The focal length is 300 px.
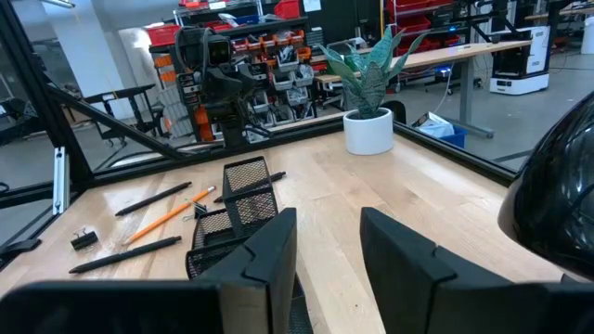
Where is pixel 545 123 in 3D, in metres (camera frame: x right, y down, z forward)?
(2.244, -0.409, 2.697)

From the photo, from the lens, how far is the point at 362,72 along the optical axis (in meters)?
0.55

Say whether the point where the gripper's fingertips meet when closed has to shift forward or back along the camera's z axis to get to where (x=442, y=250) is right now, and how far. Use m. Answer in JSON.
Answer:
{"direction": "back", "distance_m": 0.040}

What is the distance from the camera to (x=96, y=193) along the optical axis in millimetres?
663

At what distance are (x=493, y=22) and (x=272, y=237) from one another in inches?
185.67

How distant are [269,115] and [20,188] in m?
1.79

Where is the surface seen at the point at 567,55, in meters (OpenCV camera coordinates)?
(4.584, -1.937, 5.063)

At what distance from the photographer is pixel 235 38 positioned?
2162mm

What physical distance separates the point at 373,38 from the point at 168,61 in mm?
3236

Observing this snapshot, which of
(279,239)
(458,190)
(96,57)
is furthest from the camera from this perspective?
(96,57)

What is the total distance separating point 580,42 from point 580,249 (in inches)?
254.62

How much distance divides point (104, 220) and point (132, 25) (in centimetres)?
514.4

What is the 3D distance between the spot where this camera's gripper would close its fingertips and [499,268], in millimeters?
270

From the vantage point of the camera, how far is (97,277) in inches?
14.98

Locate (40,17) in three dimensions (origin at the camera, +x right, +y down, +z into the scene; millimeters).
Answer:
(-3753, -2207, 4327)

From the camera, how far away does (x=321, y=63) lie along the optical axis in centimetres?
253.7

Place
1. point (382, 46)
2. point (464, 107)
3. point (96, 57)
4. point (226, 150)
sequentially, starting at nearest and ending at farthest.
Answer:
point (382, 46) < point (226, 150) < point (464, 107) < point (96, 57)

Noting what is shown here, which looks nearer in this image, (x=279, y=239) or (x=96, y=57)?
(x=279, y=239)

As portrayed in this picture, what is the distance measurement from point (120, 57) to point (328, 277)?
5.52m

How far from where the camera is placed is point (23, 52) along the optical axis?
0.58 metres

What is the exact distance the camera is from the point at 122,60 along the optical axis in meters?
4.69

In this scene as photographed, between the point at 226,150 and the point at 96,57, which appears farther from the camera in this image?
the point at 96,57

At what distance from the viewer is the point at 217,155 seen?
0.73m

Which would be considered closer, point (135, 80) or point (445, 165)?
point (445, 165)

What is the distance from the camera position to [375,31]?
4.61 m

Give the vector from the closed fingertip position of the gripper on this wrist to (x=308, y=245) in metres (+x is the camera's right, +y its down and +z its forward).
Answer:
(0.002, 0.077, 0.264)

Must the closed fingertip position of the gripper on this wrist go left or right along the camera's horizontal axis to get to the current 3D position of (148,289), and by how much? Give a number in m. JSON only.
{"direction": "left", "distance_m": 0.028}
